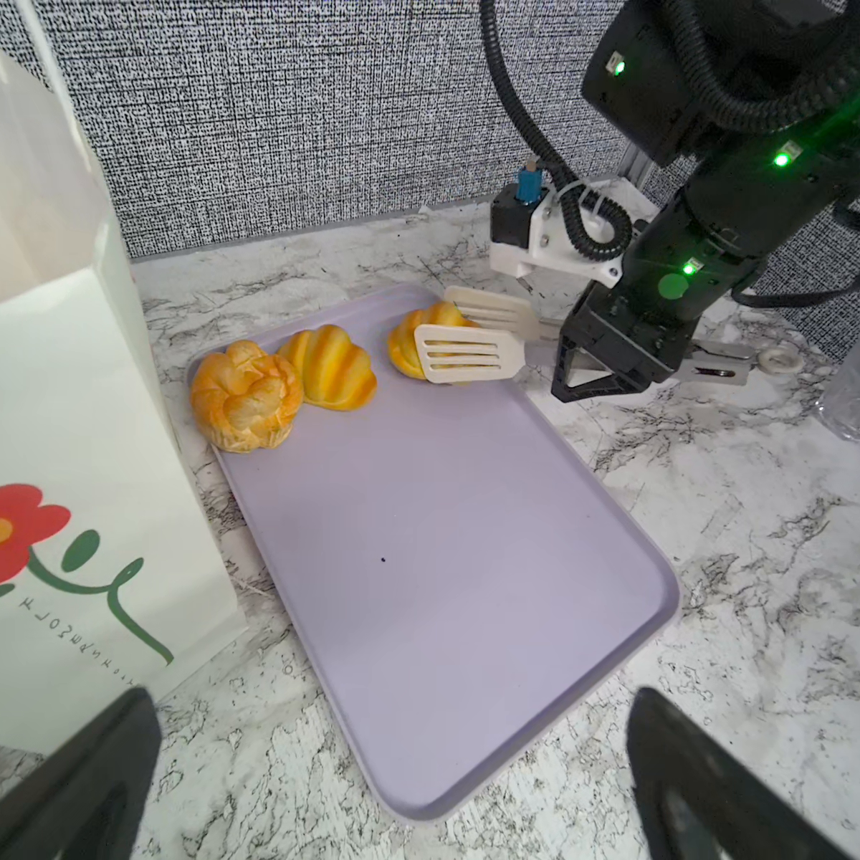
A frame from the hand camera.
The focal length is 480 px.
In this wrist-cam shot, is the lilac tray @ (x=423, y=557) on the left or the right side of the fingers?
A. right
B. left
A. right
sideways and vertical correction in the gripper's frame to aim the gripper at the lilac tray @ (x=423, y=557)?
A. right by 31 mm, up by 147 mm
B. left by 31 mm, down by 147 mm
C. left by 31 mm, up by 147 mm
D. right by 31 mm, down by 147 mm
D. right by 31 mm, down by 147 mm
